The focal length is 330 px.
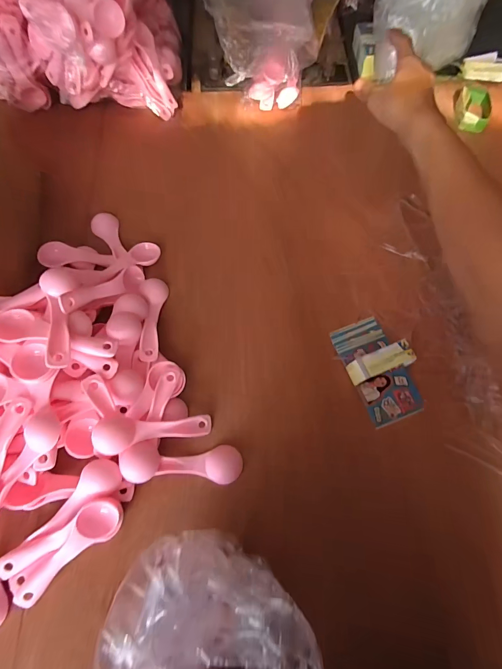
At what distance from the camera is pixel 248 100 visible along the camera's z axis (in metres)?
0.532

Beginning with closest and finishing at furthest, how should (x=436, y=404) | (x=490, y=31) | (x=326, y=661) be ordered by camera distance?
1. (x=326, y=661)
2. (x=436, y=404)
3. (x=490, y=31)

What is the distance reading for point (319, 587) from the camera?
309 mm

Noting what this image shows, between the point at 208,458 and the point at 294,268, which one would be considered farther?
the point at 294,268

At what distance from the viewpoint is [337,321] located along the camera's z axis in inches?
15.41

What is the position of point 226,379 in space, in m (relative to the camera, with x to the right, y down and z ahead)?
(-0.028, 0.050, 0.367)

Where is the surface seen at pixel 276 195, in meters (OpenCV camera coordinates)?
(0.036, -0.197, 0.466)

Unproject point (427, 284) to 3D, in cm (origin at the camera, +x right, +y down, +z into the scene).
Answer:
(21.8, -6.1, 40.6)

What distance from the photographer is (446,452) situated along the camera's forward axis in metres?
0.324

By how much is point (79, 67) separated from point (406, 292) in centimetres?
52.0

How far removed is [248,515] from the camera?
323mm

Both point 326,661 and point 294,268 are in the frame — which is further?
point 294,268

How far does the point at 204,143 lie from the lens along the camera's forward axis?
20.06 inches

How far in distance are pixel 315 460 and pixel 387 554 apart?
10.3 cm

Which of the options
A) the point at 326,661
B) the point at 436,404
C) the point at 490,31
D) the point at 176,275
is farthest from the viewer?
the point at 490,31

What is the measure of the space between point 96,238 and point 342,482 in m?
0.430

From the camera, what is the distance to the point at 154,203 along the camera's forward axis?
18.72 inches

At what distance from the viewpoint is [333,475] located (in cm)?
34.0

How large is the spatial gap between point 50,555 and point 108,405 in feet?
0.471

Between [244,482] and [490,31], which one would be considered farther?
[490,31]

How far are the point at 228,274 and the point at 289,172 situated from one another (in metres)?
0.195

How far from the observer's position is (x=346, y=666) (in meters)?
0.284

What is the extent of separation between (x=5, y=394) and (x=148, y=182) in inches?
13.74
